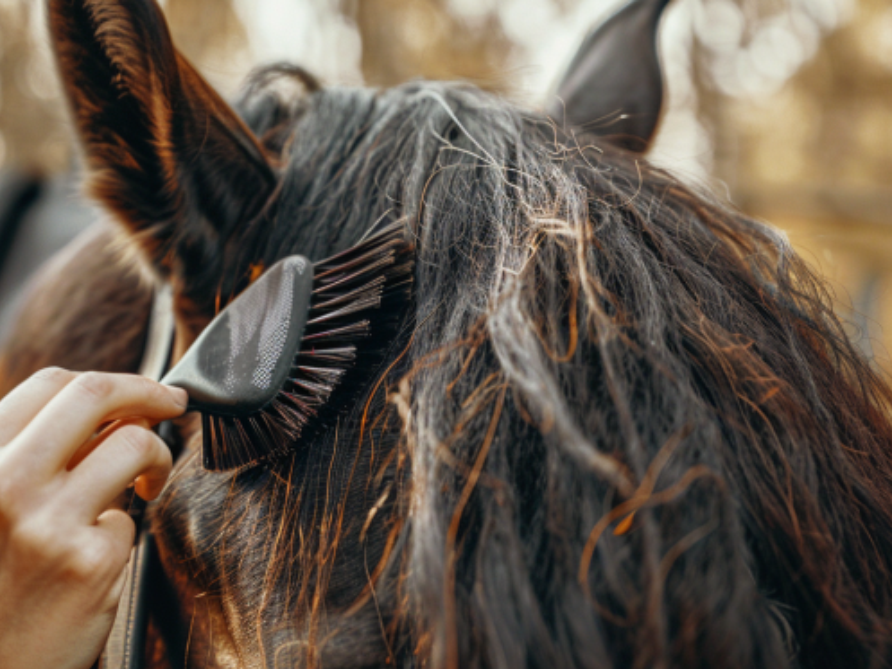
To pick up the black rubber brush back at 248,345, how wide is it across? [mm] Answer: That'd be about 38 mm.
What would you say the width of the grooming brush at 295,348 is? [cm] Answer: Approximately 6.1 cm.
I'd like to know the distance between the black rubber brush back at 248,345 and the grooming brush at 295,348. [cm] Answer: That's roughly 2.3 cm.
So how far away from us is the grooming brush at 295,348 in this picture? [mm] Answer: Around 338 mm.
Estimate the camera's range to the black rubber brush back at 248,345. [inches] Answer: The depth is 13.7 in.
